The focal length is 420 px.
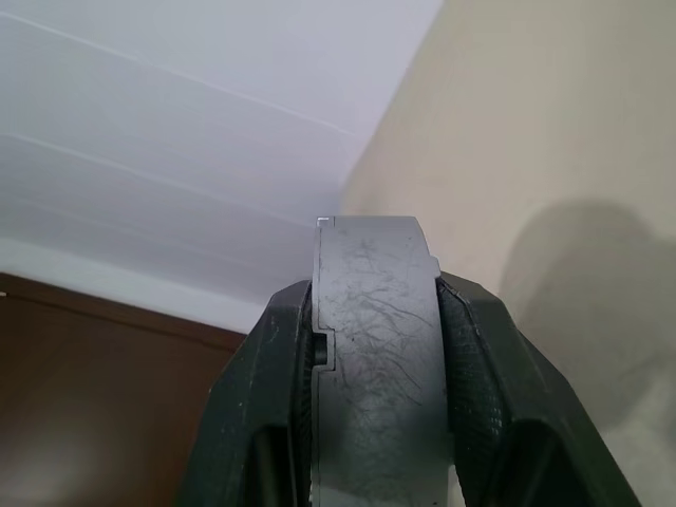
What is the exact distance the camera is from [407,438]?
7.2 centimetres

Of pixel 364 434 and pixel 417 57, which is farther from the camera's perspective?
pixel 417 57

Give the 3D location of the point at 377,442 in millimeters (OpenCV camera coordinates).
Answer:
(8, 33, 71)

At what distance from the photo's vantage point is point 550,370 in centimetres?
6.3

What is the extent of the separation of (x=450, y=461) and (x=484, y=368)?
0.069ft

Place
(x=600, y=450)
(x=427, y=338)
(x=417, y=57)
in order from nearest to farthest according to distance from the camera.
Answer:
(x=600, y=450)
(x=427, y=338)
(x=417, y=57)

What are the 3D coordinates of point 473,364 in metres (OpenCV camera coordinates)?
(0.022, 0.017, 0.065)

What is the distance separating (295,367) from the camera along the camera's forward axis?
0.063 m

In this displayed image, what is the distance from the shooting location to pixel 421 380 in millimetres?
74

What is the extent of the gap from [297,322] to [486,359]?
0.100 feet

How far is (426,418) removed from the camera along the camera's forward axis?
0.072m

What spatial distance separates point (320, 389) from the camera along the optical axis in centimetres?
7.3

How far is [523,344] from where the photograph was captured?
65mm

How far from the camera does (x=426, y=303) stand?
81 millimetres

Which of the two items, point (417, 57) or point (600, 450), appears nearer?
point (600, 450)

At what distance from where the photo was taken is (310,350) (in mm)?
72

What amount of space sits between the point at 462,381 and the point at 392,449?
0.056ft

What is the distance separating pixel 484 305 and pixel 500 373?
13 mm

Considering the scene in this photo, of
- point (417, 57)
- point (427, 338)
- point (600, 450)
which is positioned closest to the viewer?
point (600, 450)

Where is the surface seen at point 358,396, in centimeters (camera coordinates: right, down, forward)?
(0.4, 2.5, 7.3)

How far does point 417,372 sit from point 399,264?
2.3 cm

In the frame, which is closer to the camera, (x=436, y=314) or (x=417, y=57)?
(x=436, y=314)
